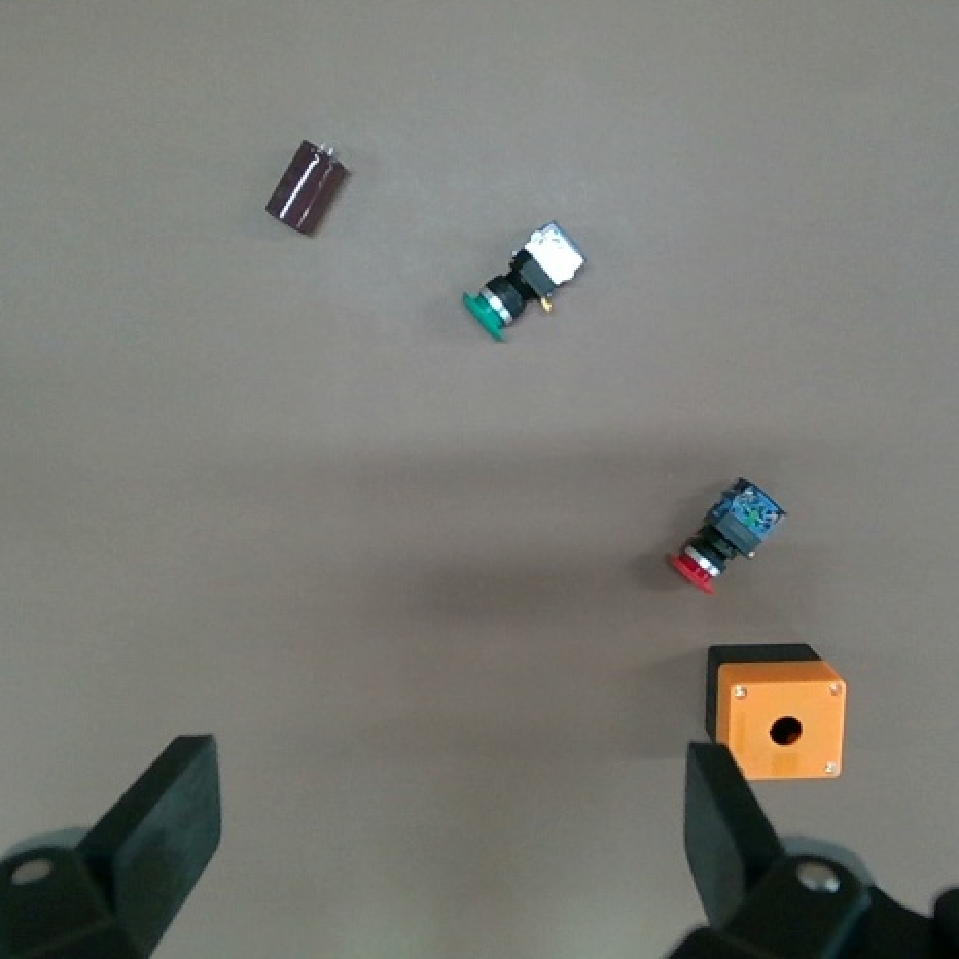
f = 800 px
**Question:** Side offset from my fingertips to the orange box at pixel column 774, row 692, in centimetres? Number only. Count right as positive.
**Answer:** +18.9

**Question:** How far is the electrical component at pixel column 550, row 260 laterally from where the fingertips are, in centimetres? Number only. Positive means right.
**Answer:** +3.9

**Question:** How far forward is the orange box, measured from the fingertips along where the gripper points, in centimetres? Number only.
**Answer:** 34.9

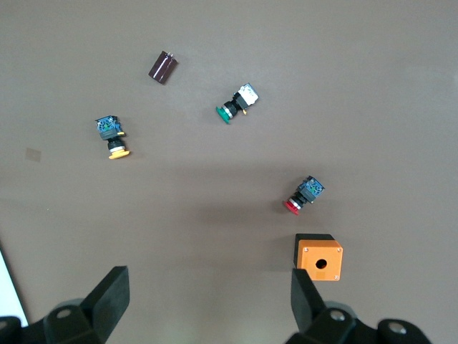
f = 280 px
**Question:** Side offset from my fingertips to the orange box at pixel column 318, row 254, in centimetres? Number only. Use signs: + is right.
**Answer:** +18.3

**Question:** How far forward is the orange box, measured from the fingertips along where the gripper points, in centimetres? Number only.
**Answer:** 35.1

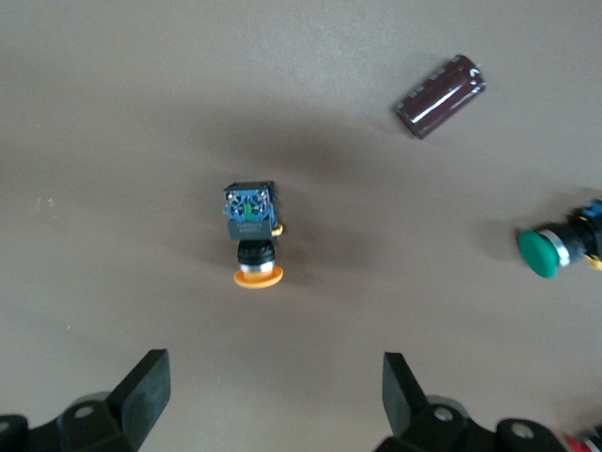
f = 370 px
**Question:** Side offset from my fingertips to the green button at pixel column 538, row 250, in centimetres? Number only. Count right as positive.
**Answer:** +18.6

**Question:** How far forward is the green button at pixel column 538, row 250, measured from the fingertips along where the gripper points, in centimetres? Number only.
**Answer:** 10.6

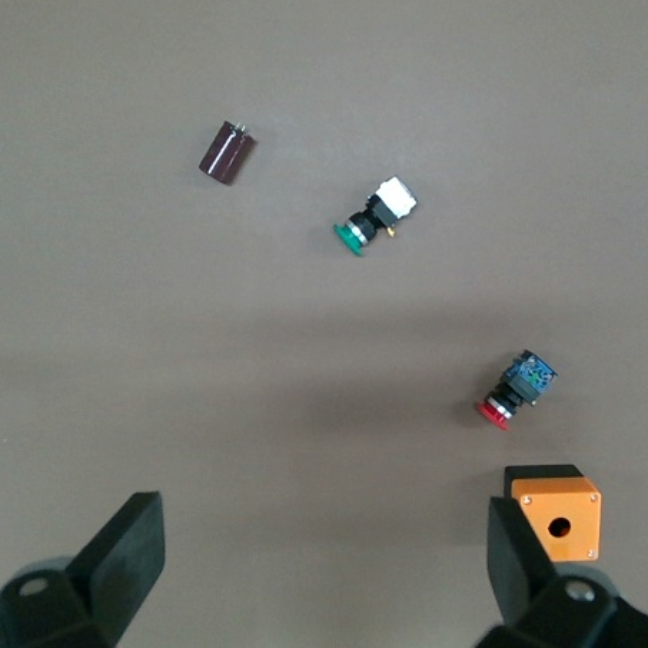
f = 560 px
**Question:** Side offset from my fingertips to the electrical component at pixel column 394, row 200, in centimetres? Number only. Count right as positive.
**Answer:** +3.9

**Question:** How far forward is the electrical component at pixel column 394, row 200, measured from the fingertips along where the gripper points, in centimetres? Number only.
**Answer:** 36.4

